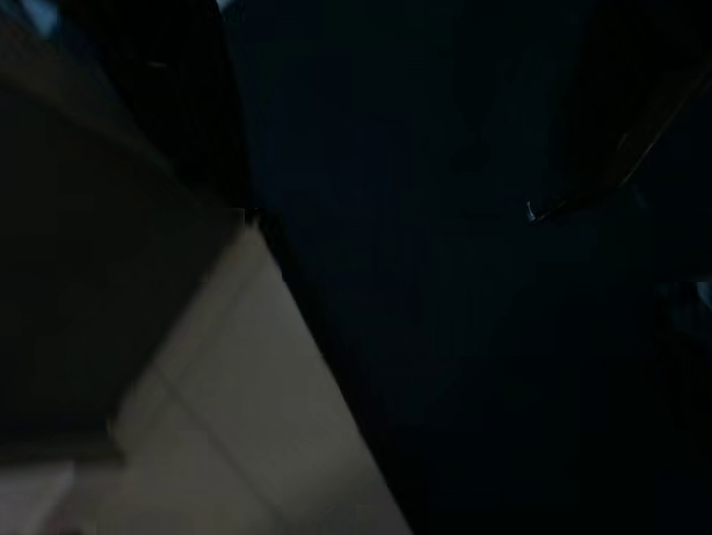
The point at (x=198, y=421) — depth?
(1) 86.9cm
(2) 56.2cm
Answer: 1
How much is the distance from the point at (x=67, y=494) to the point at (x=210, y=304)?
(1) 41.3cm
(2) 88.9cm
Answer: 1
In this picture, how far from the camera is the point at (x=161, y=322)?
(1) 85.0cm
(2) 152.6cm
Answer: 1
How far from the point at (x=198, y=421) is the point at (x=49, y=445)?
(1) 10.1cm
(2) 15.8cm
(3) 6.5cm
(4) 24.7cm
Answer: 4
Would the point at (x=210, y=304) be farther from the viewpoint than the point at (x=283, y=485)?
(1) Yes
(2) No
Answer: 1
